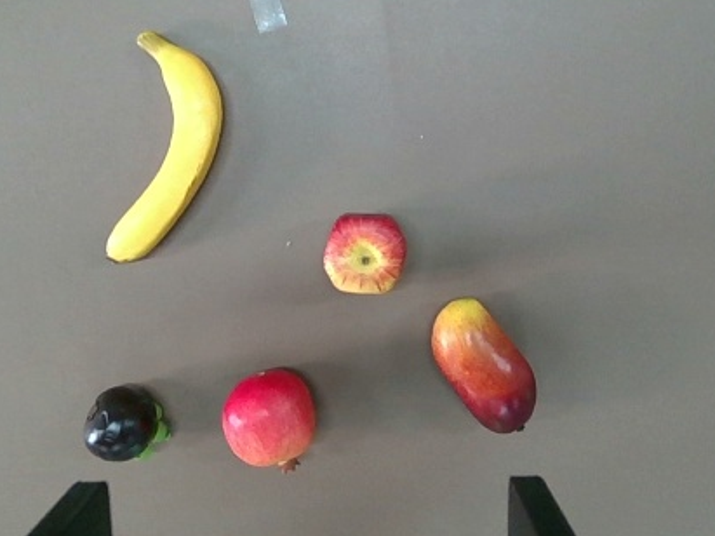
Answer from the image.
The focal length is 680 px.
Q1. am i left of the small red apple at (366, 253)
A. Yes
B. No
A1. A.

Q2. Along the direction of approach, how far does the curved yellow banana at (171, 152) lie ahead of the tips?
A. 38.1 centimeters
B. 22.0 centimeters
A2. A.

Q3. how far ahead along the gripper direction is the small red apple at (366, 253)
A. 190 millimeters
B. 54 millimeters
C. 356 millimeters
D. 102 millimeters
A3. C.

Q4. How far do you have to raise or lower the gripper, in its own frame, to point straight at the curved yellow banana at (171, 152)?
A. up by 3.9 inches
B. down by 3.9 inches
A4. A.

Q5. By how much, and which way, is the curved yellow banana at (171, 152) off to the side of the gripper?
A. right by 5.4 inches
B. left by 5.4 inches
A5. B.

